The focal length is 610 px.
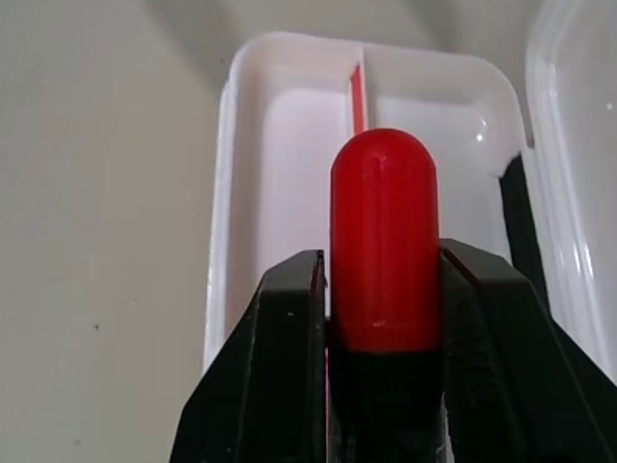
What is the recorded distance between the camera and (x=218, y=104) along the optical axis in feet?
0.619

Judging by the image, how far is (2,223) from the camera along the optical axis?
164 millimetres

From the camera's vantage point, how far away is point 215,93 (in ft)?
0.623

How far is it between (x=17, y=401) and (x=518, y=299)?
126mm

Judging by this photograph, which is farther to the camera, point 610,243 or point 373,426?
point 610,243

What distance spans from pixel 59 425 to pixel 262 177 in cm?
8.3

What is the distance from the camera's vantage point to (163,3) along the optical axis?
199 millimetres

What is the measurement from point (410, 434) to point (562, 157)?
112 mm

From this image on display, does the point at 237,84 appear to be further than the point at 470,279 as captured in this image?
Yes

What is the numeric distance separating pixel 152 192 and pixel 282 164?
0.038m

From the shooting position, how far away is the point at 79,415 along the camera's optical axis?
150mm

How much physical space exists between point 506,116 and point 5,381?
15.7cm

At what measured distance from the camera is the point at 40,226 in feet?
0.542

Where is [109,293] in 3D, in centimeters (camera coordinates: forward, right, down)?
(16.2, -5.2, 1.6)

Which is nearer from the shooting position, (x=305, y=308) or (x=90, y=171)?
(x=305, y=308)

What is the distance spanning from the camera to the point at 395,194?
92mm

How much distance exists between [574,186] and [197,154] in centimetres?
10.8

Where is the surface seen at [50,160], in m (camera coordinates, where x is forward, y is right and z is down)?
(0.172, -0.073, -0.020)

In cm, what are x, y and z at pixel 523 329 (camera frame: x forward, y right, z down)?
(6.9, 2.5, 1.1)

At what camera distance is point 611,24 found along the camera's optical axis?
0.146 metres

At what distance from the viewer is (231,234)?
165 millimetres
